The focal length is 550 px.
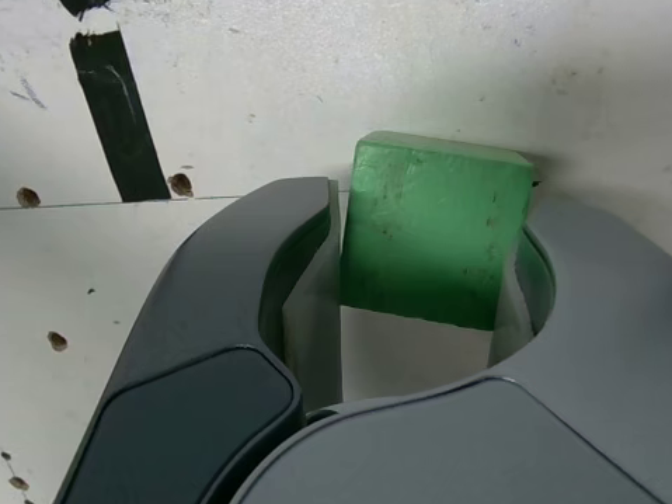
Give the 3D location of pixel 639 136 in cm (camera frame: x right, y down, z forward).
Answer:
(7.9, -3.0, 14.5)

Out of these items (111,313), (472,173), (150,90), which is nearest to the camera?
(472,173)

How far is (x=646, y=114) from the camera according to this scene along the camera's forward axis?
14.2 centimetres

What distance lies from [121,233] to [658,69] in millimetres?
173

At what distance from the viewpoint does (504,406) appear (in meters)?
0.063

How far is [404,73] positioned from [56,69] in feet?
0.363

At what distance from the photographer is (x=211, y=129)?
17.0 centimetres

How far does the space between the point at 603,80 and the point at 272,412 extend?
0.123 metres

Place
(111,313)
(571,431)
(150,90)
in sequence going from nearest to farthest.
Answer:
(571,431)
(150,90)
(111,313)

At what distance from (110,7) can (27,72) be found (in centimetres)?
4.0

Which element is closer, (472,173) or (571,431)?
(571,431)

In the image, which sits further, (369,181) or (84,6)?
(84,6)

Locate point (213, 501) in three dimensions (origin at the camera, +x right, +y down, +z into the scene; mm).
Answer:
(-13, 28, 60)

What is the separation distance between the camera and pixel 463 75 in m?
0.147

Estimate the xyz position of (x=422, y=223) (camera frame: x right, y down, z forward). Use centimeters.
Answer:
(1.8, -0.6, 11.5)

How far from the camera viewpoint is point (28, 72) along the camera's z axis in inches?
6.87

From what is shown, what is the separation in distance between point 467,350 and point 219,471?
0.136 m

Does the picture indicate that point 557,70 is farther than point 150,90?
No

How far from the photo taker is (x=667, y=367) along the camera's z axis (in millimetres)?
67

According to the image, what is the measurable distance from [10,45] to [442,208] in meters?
0.150

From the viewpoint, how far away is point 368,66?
0.151 metres

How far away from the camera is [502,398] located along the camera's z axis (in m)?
0.064

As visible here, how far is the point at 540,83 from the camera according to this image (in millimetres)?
144
